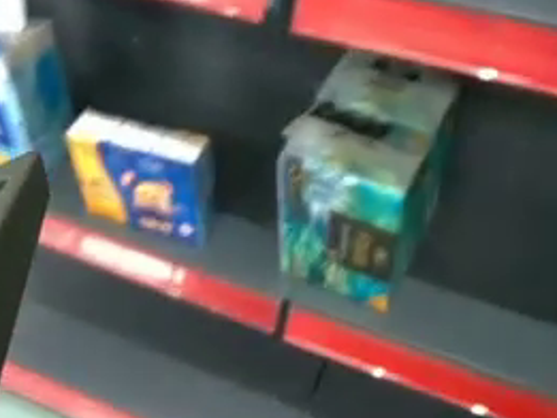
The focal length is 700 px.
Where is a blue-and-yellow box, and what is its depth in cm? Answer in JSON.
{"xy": [141, 163], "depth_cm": 74.4}
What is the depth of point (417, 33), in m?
0.483
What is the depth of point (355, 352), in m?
0.747
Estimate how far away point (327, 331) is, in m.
0.753
